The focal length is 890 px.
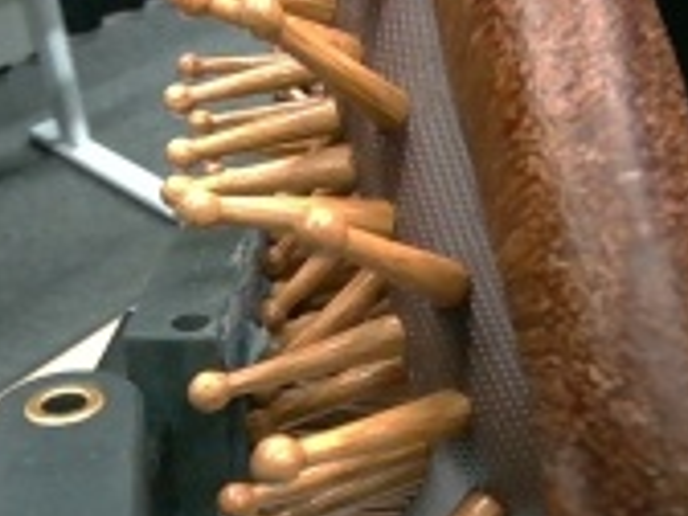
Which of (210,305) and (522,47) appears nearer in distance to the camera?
(522,47)

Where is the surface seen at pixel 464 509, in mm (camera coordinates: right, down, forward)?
(11, 22, 76)

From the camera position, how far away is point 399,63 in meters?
0.089

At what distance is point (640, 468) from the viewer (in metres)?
0.062

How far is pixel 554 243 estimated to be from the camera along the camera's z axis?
0.213ft

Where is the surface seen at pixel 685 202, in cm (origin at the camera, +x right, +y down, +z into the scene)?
(2.5, -0.4, 6.4)

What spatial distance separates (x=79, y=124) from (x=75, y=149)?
0.052m

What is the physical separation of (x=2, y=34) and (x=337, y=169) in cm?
180.9

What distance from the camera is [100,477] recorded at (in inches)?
2.61

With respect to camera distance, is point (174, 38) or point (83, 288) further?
point (174, 38)

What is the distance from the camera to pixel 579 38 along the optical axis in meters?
0.067

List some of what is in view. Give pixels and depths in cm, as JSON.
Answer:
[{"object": "hairbrush", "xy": [567, 255], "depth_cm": 6.4}]

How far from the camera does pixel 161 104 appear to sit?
2102mm

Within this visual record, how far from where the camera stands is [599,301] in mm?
63

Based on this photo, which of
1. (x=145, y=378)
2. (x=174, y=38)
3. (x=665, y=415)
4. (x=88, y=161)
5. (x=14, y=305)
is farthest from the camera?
(x=174, y=38)

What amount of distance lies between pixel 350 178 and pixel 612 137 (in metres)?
0.039

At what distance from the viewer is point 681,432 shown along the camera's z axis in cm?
6.2
